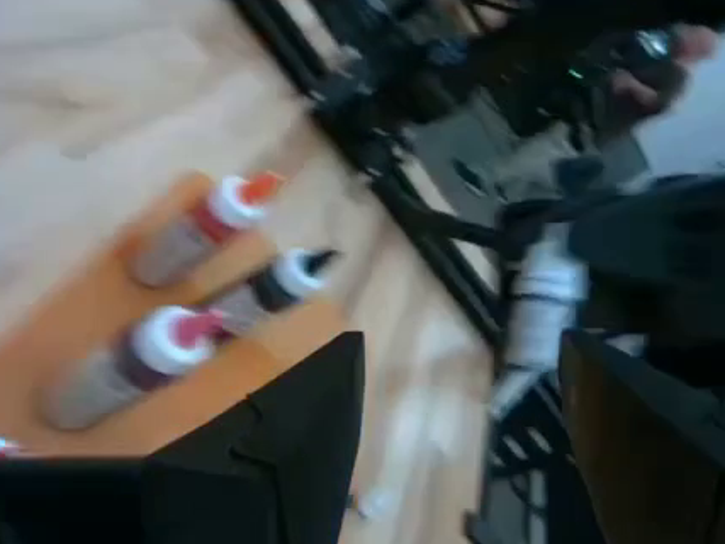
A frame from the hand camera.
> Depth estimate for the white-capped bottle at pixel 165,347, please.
about 24.1 cm
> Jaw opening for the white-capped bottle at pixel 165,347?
about 2.5 cm
